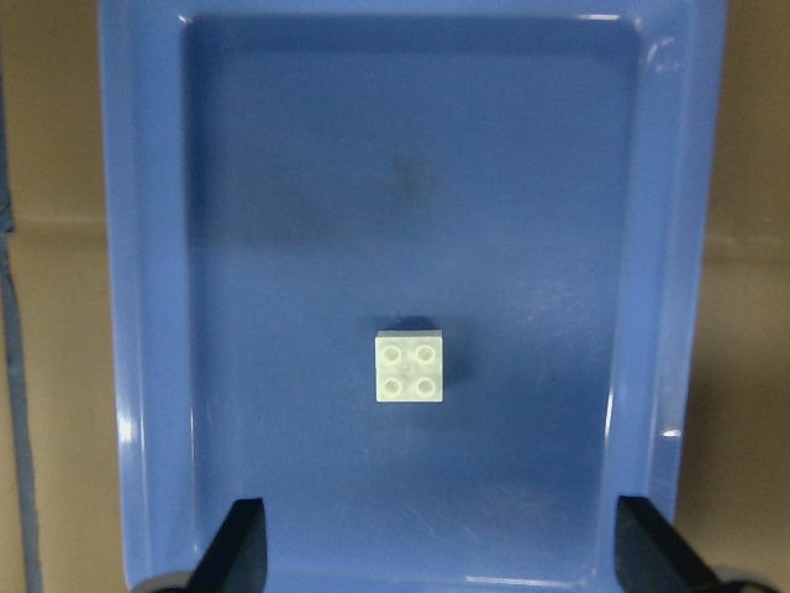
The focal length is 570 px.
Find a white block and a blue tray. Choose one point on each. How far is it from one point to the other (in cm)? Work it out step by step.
White block: pixel (407, 355), depth ≈ 26.5 cm
Blue tray: pixel (336, 172), depth ≈ 27.7 cm
Offset across the image ≈ 9.4 cm
Depth offset = 27.7 - 26.5 = 1.2 cm
Total distance = sqrt(offset across the image^2 + depth offset^2) = sqrt(9.4^2 + 1.2^2) = 9.5 cm
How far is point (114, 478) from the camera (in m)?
0.307
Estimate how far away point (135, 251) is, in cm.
25.9
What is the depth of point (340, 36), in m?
0.268
